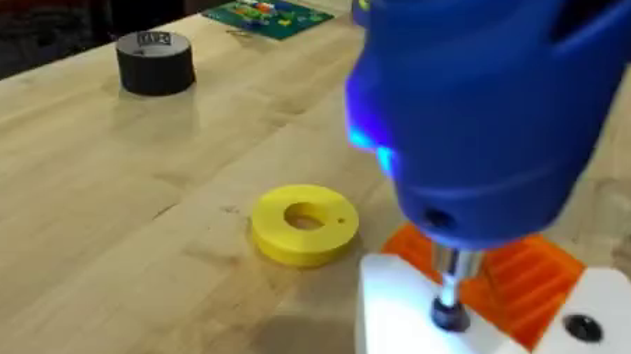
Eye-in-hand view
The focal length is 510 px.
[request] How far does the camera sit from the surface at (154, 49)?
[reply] 61.2 centimetres
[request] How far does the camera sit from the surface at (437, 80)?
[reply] 9.7 centimetres
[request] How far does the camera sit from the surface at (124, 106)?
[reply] 58.5 centimetres
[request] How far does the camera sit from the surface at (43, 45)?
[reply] 295.4 centimetres
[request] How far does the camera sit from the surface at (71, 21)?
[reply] 328.0 centimetres
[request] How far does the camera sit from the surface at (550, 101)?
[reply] 9.6 centimetres
